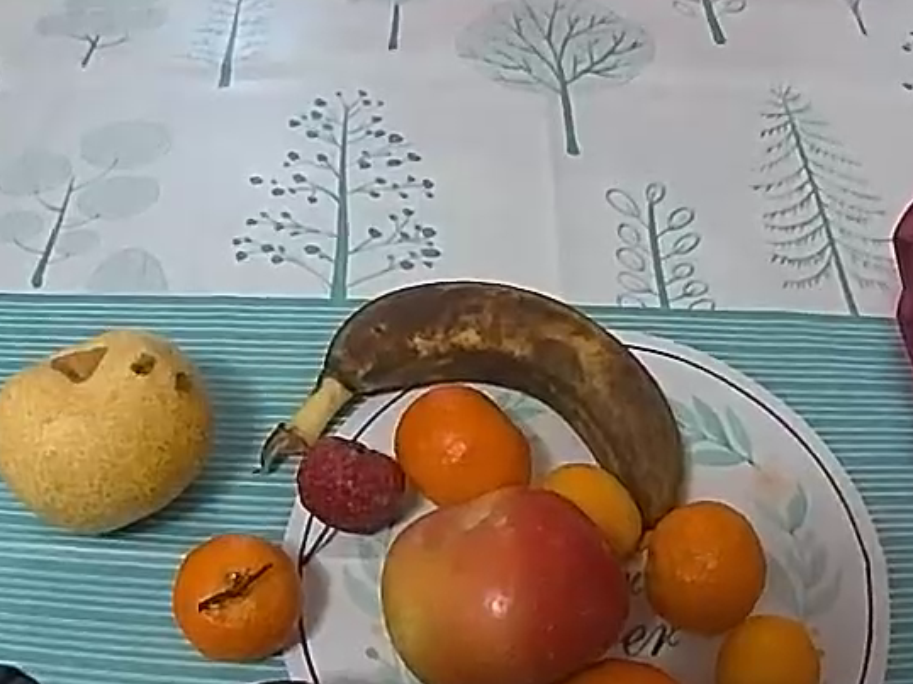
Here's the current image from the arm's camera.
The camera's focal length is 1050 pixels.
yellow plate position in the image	not in view
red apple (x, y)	<503, 599>
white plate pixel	<842, 591>
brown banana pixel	<537, 362>
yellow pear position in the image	<99, 430>
